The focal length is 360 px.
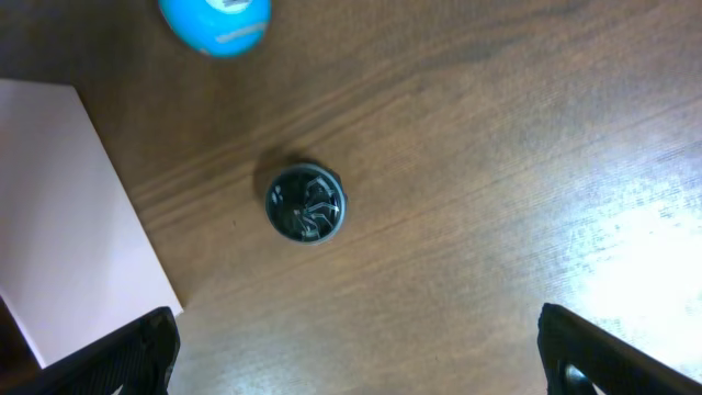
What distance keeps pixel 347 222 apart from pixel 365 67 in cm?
10.3

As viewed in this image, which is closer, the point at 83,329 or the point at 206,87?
the point at 83,329

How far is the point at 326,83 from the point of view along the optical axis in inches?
9.11

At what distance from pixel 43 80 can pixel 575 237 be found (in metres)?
0.392

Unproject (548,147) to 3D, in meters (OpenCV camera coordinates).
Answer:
(0.124, -0.030, 0.219)

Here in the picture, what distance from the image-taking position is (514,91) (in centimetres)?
21.5

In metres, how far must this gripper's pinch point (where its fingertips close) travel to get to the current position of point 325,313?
0.181

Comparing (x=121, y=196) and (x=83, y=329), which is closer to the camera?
(x=83, y=329)

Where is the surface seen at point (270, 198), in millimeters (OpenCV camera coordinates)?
(-50, 1, 230)

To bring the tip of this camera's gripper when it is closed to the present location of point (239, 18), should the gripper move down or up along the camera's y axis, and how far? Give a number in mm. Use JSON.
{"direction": "up", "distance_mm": 129}

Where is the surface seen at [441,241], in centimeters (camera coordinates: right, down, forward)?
(6.4, 3.1, 24.2)

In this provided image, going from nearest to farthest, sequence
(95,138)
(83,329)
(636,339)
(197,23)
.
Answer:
(197,23) → (83,329) → (636,339) → (95,138)

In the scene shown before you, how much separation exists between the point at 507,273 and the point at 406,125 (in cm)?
12.1

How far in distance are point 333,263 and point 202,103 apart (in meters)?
0.146

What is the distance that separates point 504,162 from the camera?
0.738 ft

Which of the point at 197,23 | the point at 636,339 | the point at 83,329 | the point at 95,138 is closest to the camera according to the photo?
the point at 197,23

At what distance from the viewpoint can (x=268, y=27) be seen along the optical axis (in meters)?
0.230

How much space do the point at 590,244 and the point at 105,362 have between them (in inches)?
10.15

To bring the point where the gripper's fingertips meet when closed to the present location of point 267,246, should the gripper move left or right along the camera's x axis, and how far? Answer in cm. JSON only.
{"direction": "left", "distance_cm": 5.9}

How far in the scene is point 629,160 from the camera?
213mm

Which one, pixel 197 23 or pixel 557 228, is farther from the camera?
pixel 557 228

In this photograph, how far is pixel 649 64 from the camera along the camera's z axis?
0.661 feet

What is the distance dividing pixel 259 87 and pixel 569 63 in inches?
7.58

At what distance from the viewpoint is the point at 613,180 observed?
217mm

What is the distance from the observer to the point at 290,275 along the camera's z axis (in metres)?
0.265

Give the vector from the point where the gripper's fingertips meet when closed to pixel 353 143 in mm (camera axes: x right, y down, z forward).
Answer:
(4, -70, 142)

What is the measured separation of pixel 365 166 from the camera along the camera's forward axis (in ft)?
0.783
